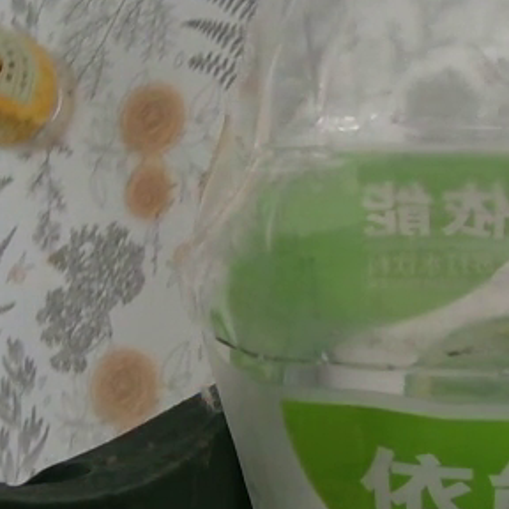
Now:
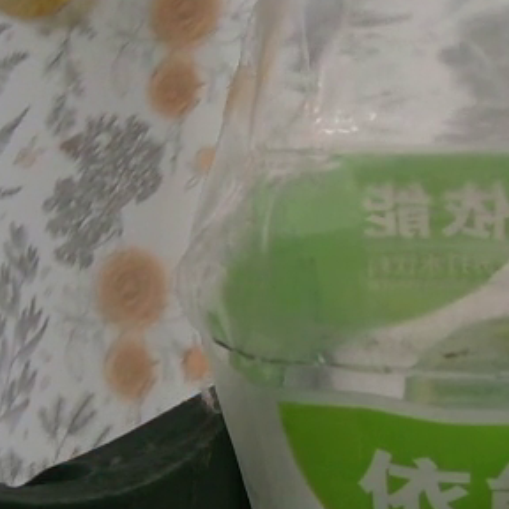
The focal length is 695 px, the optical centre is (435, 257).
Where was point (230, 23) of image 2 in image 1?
[195, 126]
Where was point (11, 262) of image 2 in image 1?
[10, 375]
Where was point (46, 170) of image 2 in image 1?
[37, 284]
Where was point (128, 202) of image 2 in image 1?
[114, 305]
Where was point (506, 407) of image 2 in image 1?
moved
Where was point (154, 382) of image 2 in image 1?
hidden
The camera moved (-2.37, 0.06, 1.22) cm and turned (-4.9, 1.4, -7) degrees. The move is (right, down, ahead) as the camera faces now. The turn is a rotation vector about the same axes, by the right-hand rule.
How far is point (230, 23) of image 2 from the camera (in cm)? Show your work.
Match in image 1: (195, 126)
Lens distortion: small
Without the rotation = (195, 126) rotated by (4.9, -1.4, 7) degrees = (192, 31)
Disparity in x = 192 - 230 = -38 px
Pixels from centre = 192 - 435 = -243 px
Depth = (focal length × move right - pixels from centre × move ahead) / disparity = (695 × (-2.37) - (-243) × 1.22) / (-38) = (-1647.15 - (-296.46)) / (-38) = -1350.69 / (-38) = 35.5 cm
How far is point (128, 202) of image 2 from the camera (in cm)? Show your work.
Match in image 1: (114, 305)
Lens distortion: small
Without the rotation = (114, 305) rotated by (4.9, -1.4, 7) degrees = (93, 205)
Disparity in x = 93 - 128 = -35 px
Pixels from centre = 93 - 435 = -342 px
Depth = (focal length × move right - pixels from centre × move ahead) / disparity = (695 × (-2.37) - (-342) × 1.22) / (-35) = (-1647.15 - (-417.24)) / (-35) = -1229.91 / (-35) = 35.1 cm
